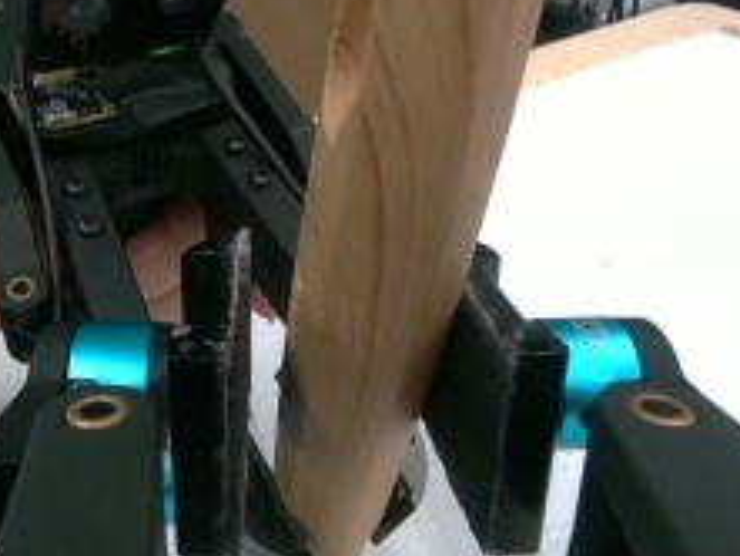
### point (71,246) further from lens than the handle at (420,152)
yes

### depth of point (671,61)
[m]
approximately 0.513 metres

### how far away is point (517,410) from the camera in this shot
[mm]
approximately 79 millimetres

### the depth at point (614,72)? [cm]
approximately 51.5 centimetres

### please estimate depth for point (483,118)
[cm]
approximately 7.5 centimetres

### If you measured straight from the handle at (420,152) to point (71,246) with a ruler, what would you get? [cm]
approximately 9.7 centimetres

